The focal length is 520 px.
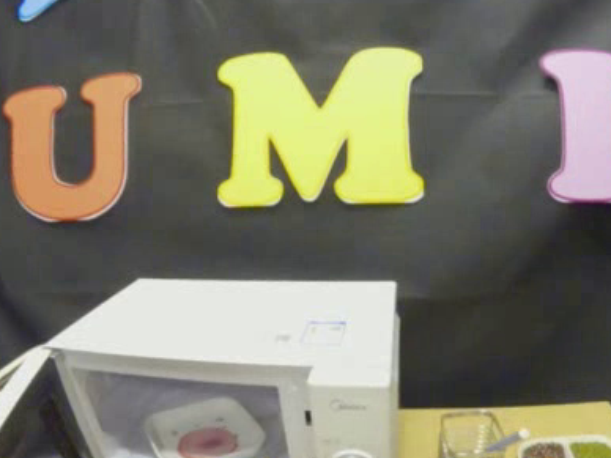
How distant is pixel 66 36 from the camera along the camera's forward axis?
859 millimetres

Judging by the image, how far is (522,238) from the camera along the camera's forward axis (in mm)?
853

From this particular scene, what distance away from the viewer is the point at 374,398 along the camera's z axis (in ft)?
1.495

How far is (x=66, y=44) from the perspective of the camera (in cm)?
86.1

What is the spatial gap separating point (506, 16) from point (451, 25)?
0.349ft

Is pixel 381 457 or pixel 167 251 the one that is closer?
pixel 381 457

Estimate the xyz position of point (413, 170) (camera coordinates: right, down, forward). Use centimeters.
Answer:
(18.7, -11.8, 87.4)

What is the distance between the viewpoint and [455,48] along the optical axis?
832 millimetres

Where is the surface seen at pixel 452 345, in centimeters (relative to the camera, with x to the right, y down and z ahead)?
(27.5, 24.8, 90.4)

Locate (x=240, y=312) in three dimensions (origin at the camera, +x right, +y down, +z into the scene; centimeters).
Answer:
(-8.7, 12.1, 64.8)

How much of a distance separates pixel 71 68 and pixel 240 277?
576 millimetres

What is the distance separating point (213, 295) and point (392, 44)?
0.572 metres

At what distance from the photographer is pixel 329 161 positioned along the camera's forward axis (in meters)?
0.893

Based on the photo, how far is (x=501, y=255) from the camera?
0.863 meters

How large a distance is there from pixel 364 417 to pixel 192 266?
571 mm

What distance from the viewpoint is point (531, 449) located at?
623 mm

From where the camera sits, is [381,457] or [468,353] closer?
[381,457]

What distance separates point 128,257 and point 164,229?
0.318 ft

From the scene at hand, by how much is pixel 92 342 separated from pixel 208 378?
163 millimetres

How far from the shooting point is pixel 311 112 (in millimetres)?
884

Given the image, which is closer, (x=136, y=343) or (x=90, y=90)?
(x=136, y=343)
